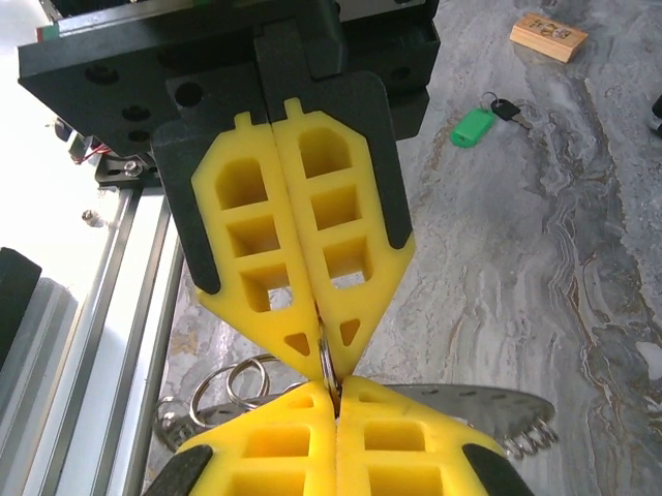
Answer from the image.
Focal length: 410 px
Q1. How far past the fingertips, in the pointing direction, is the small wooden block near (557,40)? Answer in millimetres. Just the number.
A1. 336

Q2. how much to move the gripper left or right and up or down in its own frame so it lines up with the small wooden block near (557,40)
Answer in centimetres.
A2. right: 20.3, then up: 8.8

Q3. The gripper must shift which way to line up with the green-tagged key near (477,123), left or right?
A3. right

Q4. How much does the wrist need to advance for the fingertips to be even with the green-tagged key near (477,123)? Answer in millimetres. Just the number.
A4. 274

